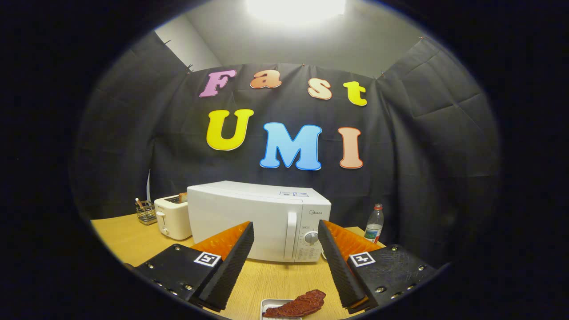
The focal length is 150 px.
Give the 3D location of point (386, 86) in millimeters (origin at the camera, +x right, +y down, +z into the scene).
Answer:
(784, -738, 803)

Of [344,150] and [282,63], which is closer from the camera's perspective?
[344,150]

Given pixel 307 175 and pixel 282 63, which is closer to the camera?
pixel 307 175

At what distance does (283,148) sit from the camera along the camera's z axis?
80.9 cm

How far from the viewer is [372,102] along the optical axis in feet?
2.861

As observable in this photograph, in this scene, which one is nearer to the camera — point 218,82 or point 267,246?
point 267,246

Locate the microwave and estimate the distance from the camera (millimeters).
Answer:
(260, 219), 320 millimeters

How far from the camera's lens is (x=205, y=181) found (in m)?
0.753

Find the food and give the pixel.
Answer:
[298, 305]

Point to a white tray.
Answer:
(268, 303)

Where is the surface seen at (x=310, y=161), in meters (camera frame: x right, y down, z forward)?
(0.120, -0.030, 0.804)

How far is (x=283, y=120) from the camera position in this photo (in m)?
0.840

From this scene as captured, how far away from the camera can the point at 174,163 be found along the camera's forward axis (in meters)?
0.734

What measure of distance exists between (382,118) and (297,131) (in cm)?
63.3

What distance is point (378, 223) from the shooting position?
373mm

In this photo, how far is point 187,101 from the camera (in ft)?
2.637

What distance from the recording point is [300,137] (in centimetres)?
82.4

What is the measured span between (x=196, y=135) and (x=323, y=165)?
2.706 ft

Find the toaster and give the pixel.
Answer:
(173, 216)

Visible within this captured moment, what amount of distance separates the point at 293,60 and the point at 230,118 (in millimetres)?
1493

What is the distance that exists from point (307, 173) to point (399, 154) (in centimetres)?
60.9
